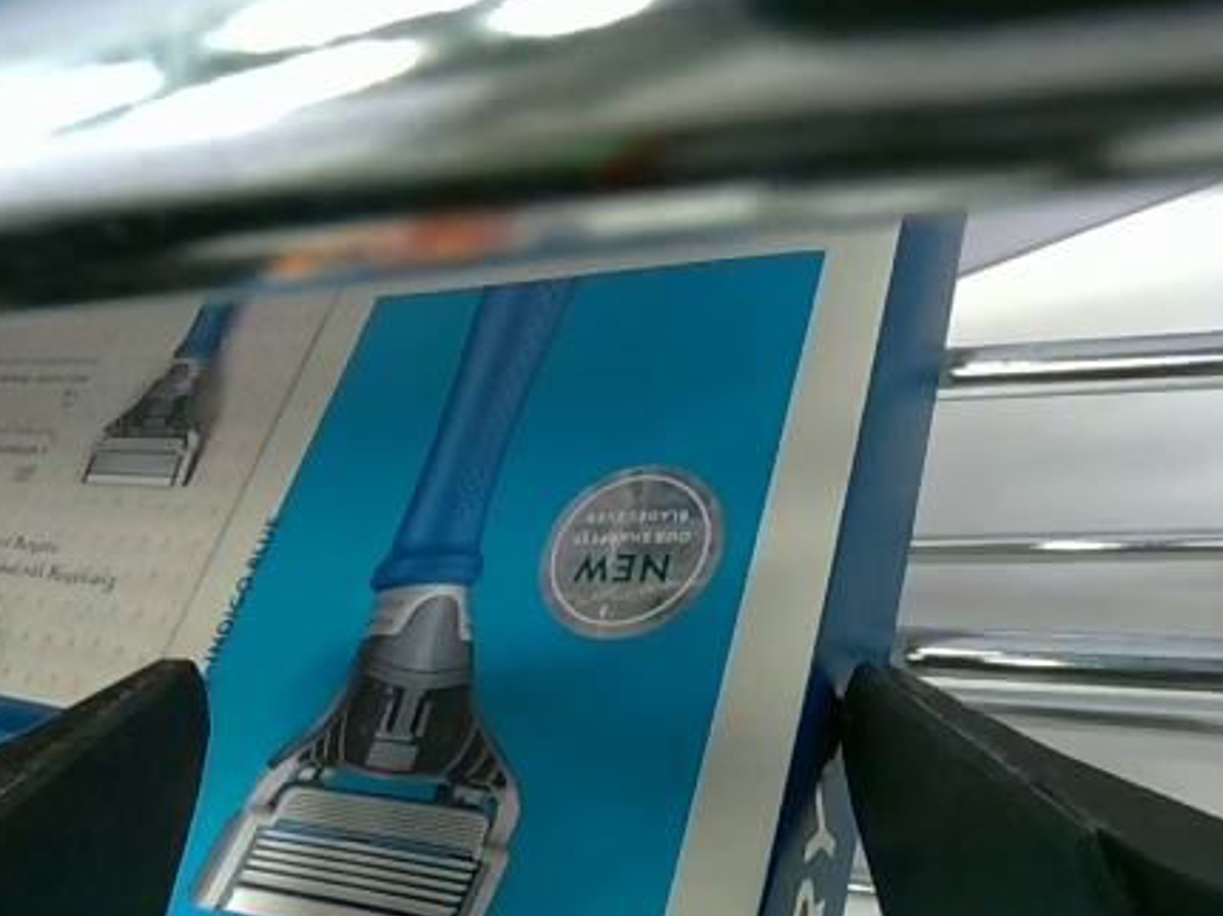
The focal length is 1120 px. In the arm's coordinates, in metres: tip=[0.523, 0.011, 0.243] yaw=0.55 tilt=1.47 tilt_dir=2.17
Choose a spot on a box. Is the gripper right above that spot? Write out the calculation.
Box: at (533, 652)
Where the gripper would land: (541, 709)
Error right in the picture ~ -0.001 m
Error up in the picture ~ 0.009 m
Picture right, in the arm's axes = (cos(yaw), sin(yaw)) = (cos(0.55), sin(0.55)) = (0.853, 0.523)
Picture up, in the arm's axes = (-sin(yaw), cos(yaw)) = (-0.523, 0.853)
Move = error right * picture right + error up * picture up = -0.001 * (0.853, 0.523) + 0.009 * (-0.523, 0.853) = (-0.006, 0.007) m
Goal = tip + move = (0.523, 0.011) + (-0.006, 0.007) = (0.517, 0.018) m
Distance to move = sqrt((-0.006)**2 + 0.007**2) = 0.009 m
Lined up (within 0.02 m)? 0.009 < 0.02, so yes
